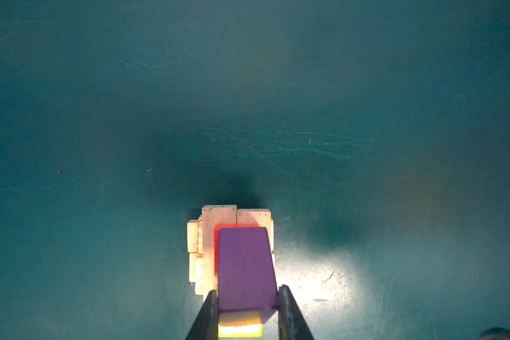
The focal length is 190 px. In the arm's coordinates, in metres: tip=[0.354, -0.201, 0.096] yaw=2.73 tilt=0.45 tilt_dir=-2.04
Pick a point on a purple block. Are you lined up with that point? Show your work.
Purple block: at (246, 268)
Going straight down, the gripper lands at: (243, 296)
Gap right in the image: about 0.002 m
Gap up in the image: about 0.008 m
Image right, in the arm's axes = (cos(yaw), sin(yaw)) = (cos(2.73), sin(2.73)) = (-0.916, 0.400)
Image up, in the arm's axes = (-sin(yaw), cos(yaw)) = (-0.400, -0.916)
Move = gap right * image right + gap up * image up = 0.002 * (-0.916, 0.400) + 0.008 * (-0.400, -0.916) = (-0.005, -0.007) m
Target = tip + move = (0.354, -0.201) + (-0.005, -0.007) = (0.349, -0.208) m
Length of the move = sqrt((-0.005)^2 + (-0.007)^2) = 0.009 m
Lined up (within 0.02 m)? 0.009 < 0.02, so yes
